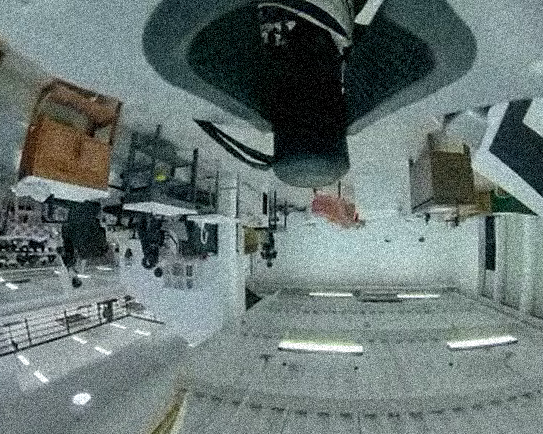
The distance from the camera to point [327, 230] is 4.83 m.
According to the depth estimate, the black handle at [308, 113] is 0.10 m from the camera.
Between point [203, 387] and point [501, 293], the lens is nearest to point [203, 387].
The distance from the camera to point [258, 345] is 3.28 m.
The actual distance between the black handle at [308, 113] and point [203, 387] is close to 2.86 m.
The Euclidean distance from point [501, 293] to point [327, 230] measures 4.49 m.
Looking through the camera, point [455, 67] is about 0.04 m away.
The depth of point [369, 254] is 4.52 m.
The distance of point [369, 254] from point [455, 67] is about 5.02 m.
